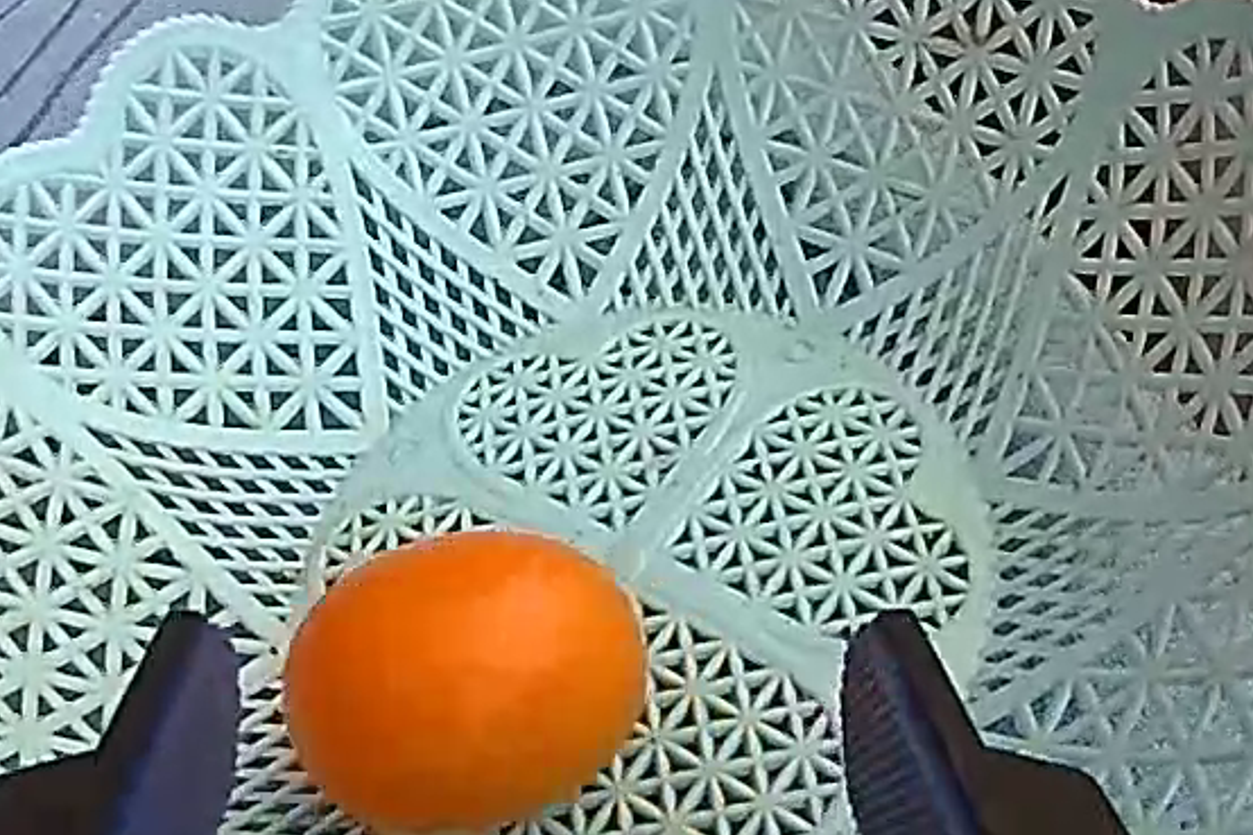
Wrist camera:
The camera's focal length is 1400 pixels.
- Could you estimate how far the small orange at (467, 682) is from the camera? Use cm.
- 15.4 cm
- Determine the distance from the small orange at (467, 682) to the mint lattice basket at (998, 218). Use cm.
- 11.4 cm
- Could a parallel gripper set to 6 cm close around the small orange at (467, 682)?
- yes
